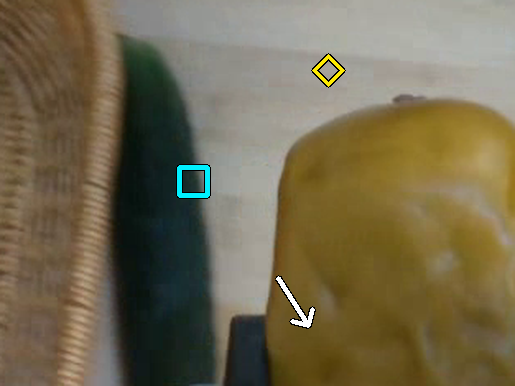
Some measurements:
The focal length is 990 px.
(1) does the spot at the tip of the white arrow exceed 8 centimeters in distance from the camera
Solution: Yes.
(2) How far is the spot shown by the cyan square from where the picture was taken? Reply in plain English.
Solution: It's roughly 40.1 centimeters from the lens.
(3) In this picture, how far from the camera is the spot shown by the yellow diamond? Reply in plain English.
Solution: Its depth is about 44.7 centimeters.
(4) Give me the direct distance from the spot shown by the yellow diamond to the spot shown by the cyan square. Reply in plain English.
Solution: It's about 8.9 centimeters.
